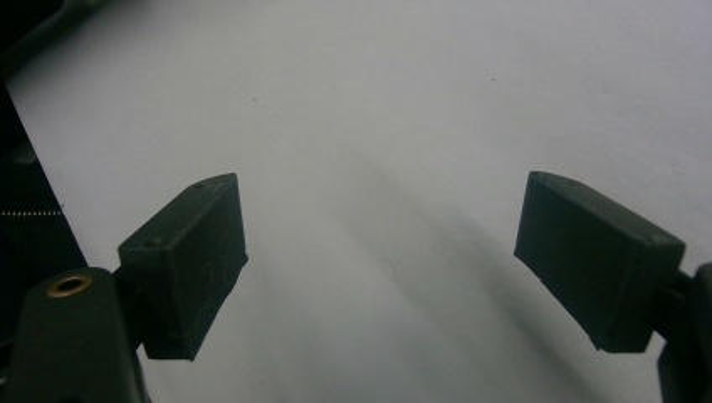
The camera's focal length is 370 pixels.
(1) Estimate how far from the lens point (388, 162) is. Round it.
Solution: That's 0.15 m.
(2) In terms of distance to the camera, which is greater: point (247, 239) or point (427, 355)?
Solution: Point (247, 239) is further.
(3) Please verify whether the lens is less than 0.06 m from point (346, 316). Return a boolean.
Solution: false
